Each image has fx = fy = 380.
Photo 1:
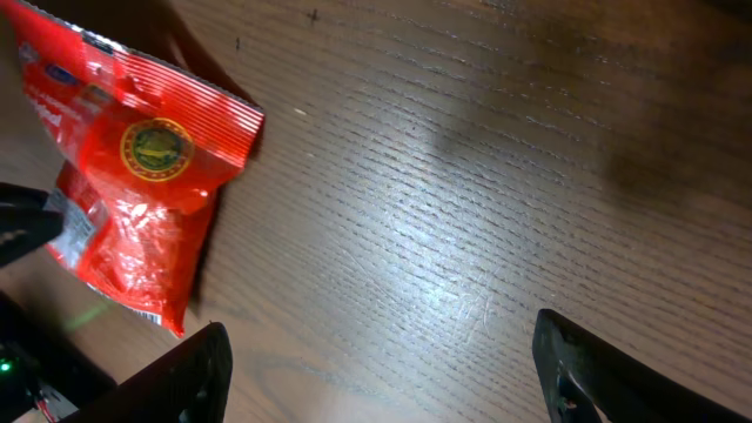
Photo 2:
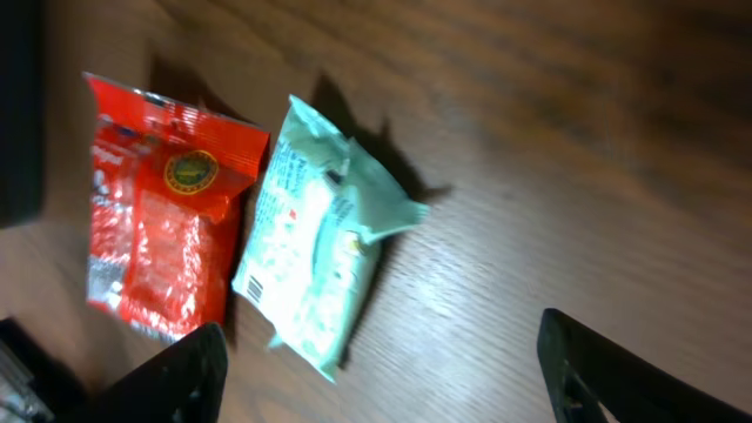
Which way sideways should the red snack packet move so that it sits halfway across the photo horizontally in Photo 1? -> right
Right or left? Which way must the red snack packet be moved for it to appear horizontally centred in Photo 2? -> right
